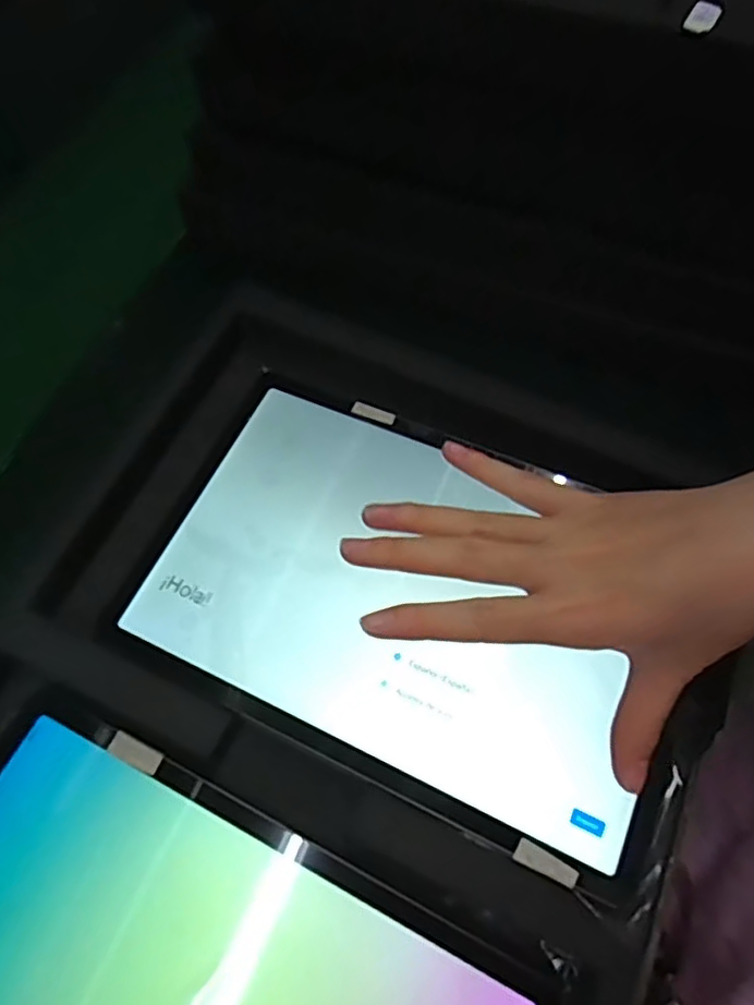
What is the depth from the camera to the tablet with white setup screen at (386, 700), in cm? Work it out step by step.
Opposite edges: (158, 557), (634, 802)
True size across the view ≈ 24.9 cm
Size in pixels = √((634 - 158)² + (802 - 557)²) = 535 px
Focal length ≈ 670 px
Depth = focal length · true size / size in pixels = 670 · 24.9 / 535 = 31.2 cm
